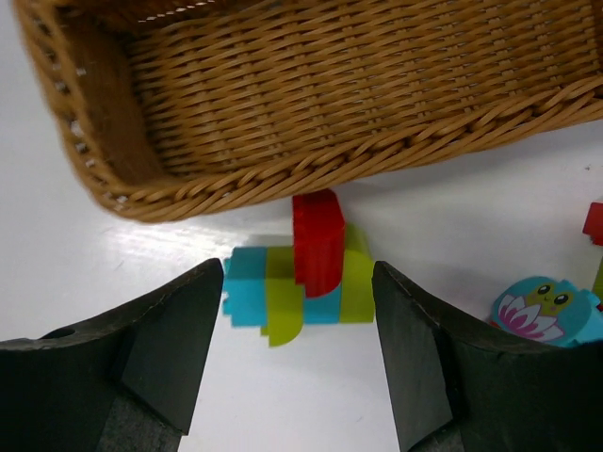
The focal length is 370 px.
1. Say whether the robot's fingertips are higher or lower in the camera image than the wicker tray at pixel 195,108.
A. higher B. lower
B
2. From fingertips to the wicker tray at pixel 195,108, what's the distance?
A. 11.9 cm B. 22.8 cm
A
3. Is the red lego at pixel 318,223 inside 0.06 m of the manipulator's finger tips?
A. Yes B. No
A
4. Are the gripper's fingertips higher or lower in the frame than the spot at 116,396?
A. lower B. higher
B
